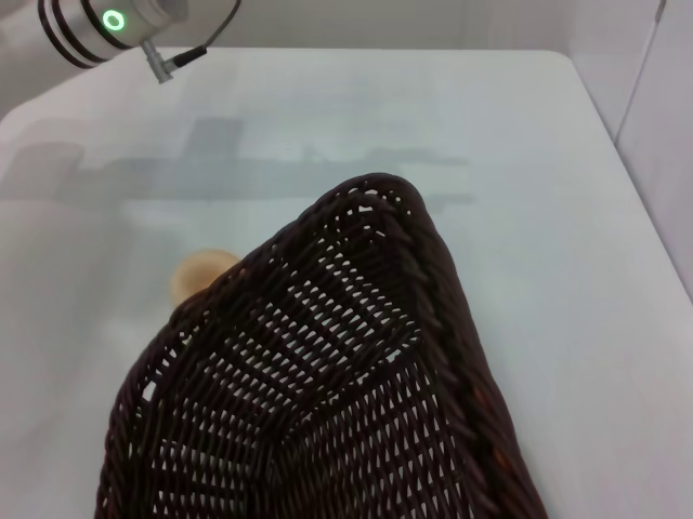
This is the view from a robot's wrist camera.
- Quick one: depth of the green light near (x=118, y=21)?
a: 0.201 m
b: 0.429 m
- b
- camera to the basket near (x=326, y=390) distance pls
a: 0.389 m
b: 0.226 m
- a
- Is it the case that the point at (x=327, y=428) is closer to the camera than the point at (x=406, y=143)?
a: Yes
b: No
- a
- depth of the point at (x=129, y=252) relative to the point at (x=51, y=439), how much more
a: 0.192 m
b: 0.113 m
c: 0.067 m
- b
- Depth-wise, the point at (x=90, y=318) or the point at (x=289, y=486): which comes first?
a: the point at (x=289, y=486)
b: the point at (x=90, y=318)
- a
- Depth to the point at (x=573, y=391), please.
a: 0.208 m
b: 0.421 m
- b
- need distance the basket near (x=326, y=390) to the green light near (x=118, y=21)
a: 0.273 m
b: 0.063 m
c: 0.131 m
- a
- distance from the point at (x=573, y=391) to the point at (x=129, y=252)?
a: 0.627 m
b: 1.171 m
c: 0.336 m
d: 2.186 m
- c
